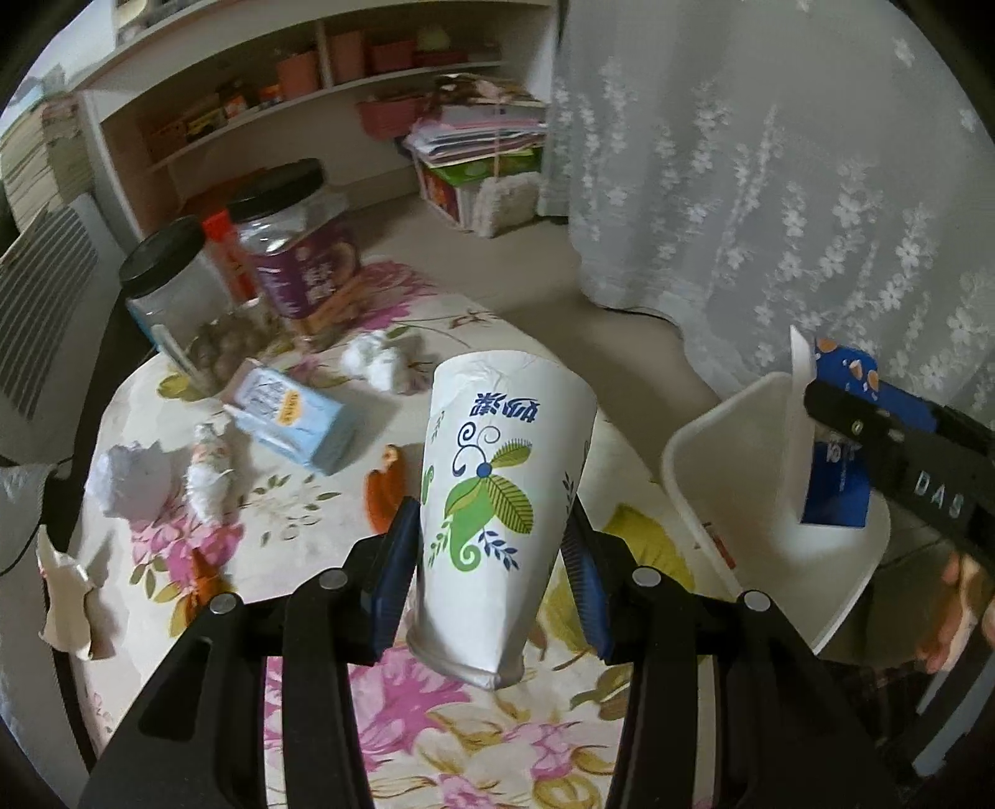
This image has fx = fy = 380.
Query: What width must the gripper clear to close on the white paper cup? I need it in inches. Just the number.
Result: 1.4
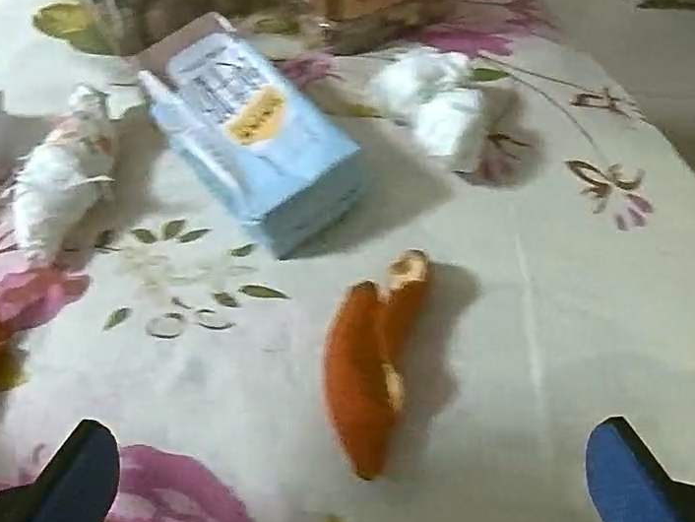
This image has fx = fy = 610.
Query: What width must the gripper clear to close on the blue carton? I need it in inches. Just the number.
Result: 2.2
